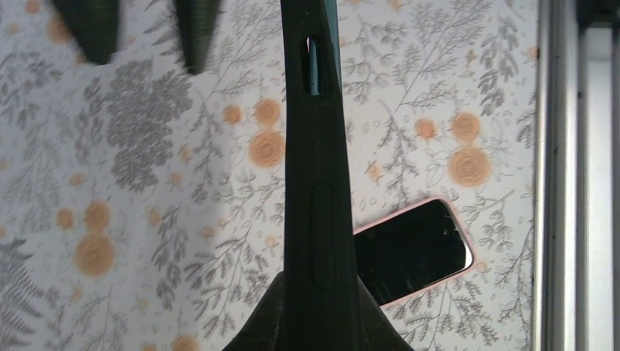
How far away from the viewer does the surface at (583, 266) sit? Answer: 28.4 centimeters
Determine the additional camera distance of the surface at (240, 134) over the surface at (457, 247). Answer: 5.0 centimeters
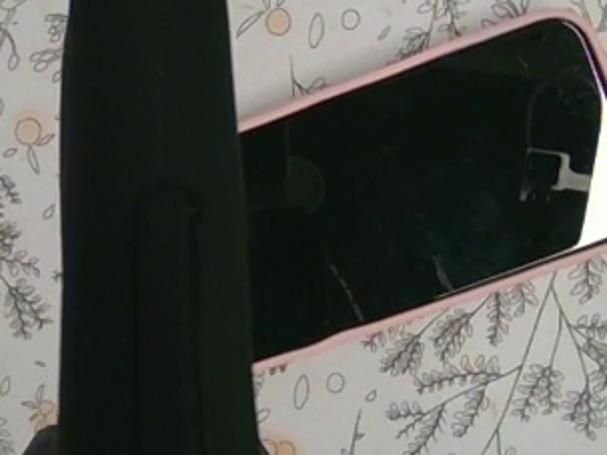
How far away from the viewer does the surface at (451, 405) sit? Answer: 29.3 centimeters
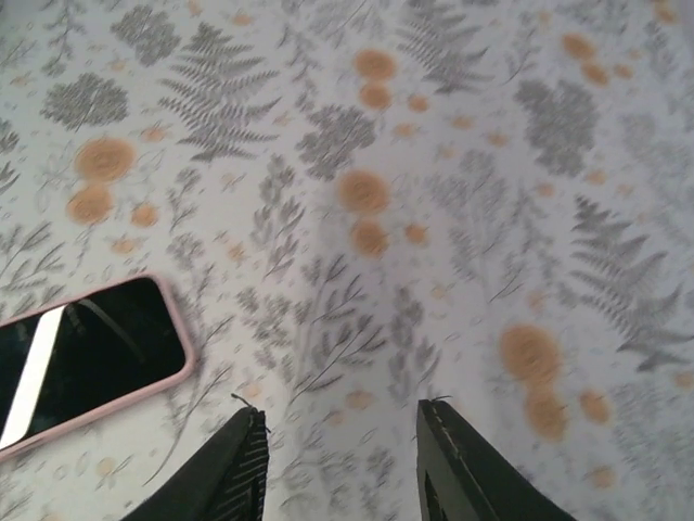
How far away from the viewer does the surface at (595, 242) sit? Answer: 39.1 centimeters
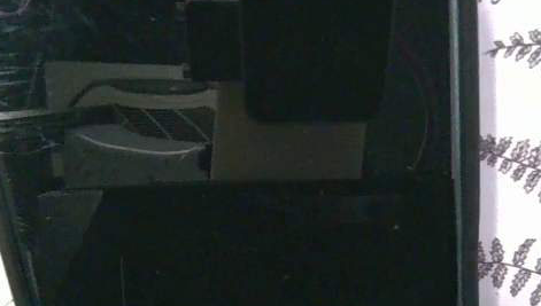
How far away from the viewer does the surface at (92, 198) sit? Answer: 8.6 centimeters
